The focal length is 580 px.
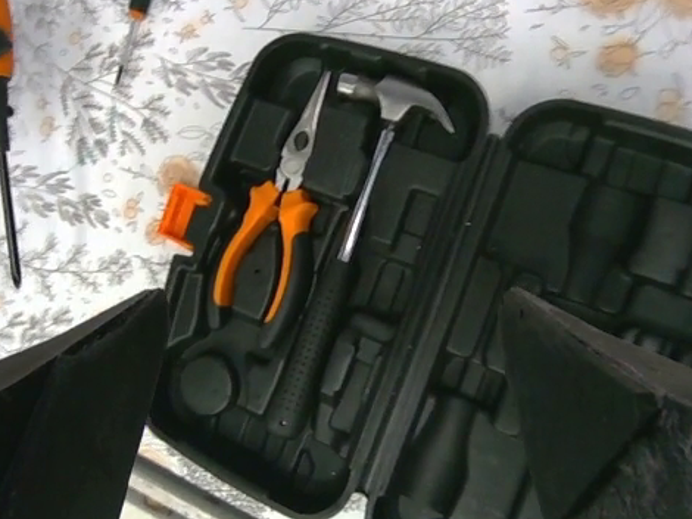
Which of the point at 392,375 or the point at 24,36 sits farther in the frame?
the point at 24,36

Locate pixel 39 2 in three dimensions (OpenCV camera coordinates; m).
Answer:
(-0.232, -0.194, 0.417)

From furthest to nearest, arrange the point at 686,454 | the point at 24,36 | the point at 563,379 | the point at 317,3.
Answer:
the point at 24,36, the point at 317,3, the point at 563,379, the point at 686,454

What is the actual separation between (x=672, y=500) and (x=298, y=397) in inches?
10.37

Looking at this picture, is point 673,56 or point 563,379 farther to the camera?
point 673,56

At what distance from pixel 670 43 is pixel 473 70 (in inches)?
4.00

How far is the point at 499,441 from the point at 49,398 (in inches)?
10.03

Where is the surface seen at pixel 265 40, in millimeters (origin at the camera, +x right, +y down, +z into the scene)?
(-52, -141, 363)

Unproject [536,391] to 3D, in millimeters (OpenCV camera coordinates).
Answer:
(40, 28, 123)

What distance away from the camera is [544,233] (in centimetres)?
29.2

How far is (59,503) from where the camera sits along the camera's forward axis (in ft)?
0.306

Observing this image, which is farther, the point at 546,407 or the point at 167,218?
the point at 167,218

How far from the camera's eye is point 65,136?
405mm

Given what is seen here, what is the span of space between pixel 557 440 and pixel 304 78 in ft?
0.885

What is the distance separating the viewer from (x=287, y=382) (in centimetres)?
32.7

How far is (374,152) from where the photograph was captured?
319 millimetres

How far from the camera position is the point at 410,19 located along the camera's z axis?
1.105ft

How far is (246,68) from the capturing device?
0.367m

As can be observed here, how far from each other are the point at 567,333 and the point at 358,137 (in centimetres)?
22.5

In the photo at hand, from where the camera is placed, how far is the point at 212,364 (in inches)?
13.51

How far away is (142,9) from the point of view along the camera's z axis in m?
0.383

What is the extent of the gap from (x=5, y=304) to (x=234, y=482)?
0.748 ft

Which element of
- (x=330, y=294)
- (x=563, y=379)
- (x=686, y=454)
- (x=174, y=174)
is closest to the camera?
(x=686, y=454)
